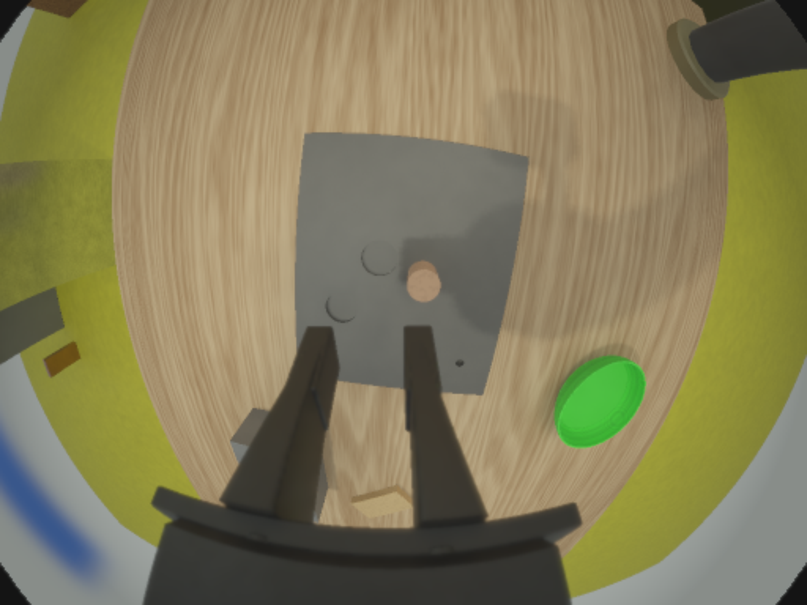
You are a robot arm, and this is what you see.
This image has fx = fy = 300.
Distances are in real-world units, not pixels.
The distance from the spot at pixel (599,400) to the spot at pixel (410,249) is 22.6cm.
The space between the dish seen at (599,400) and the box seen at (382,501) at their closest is 17.0cm.
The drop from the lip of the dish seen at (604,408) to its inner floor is 2.2cm.
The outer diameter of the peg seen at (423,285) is 1.9cm.
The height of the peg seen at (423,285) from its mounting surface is 2.7cm.
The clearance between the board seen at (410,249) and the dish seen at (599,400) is 6.7cm.
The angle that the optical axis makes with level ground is 72°.
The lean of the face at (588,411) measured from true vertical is 90°.
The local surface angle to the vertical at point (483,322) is 90°.
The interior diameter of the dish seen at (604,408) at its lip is 9.2cm.
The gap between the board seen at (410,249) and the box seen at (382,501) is 13.6cm.
